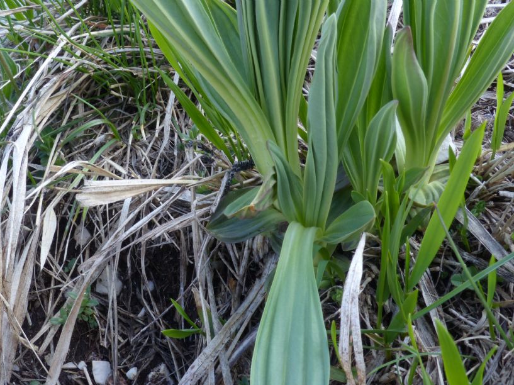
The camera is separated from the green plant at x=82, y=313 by 15.7 inches.
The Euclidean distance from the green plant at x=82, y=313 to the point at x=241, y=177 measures 3.9 inches.
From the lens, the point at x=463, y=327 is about 13.2 inches away.
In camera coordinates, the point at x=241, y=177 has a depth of 14.6 inches.
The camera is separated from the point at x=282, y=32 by 12.4 inches.
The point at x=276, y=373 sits 11.7 inches from the camera.
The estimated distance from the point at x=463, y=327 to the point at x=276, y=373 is 3.5 inches.
